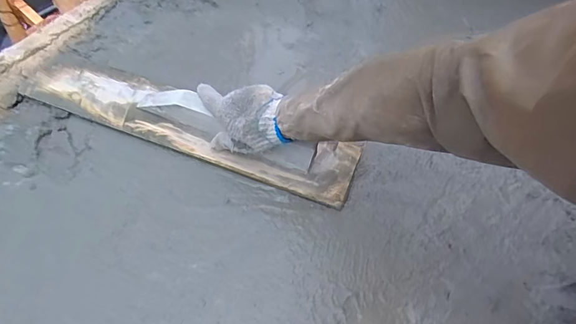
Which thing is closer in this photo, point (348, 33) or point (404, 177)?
point (404, 177)

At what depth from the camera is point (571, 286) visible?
0.552 meters

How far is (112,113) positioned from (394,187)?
475mm

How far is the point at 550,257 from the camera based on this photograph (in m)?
0.576

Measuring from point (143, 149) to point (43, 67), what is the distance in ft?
0.881

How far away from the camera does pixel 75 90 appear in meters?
0.684

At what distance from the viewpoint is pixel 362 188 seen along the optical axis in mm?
622

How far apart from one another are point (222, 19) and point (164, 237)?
0.493 meters

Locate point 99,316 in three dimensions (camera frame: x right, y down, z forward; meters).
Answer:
(-0.231, 0.189, 0.487)

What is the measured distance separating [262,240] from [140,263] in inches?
6.45

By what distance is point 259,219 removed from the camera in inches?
22.69

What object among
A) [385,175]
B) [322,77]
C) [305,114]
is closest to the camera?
[305,114]

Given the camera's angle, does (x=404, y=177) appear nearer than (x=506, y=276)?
No

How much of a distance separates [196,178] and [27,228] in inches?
9.27

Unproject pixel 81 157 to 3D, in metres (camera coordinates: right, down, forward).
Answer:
(-0.321, -0.006, 0.620)

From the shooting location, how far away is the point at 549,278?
0.557m

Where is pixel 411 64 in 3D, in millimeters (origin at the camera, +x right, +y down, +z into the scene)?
(121, -96, 392)

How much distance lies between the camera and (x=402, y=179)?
0.639 metres

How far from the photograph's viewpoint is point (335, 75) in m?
0.770

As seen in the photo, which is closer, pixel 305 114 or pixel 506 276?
pixel 305 114

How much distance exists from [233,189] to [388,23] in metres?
0.549

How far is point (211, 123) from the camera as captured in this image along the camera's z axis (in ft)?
2.014

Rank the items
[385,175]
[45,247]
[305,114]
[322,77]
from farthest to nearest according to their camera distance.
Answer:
[322,77] > [385,175] > [45,247] > [305,114]
